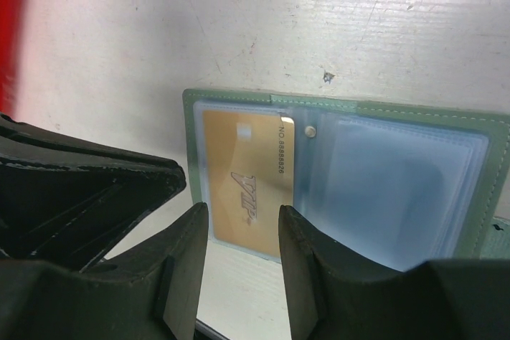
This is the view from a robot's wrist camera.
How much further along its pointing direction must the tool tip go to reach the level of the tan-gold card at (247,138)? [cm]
Something like 3.9cm.
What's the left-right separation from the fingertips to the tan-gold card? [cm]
Around 0.3cm right.
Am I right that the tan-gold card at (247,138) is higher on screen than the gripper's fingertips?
Yes.
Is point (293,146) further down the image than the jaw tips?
No.
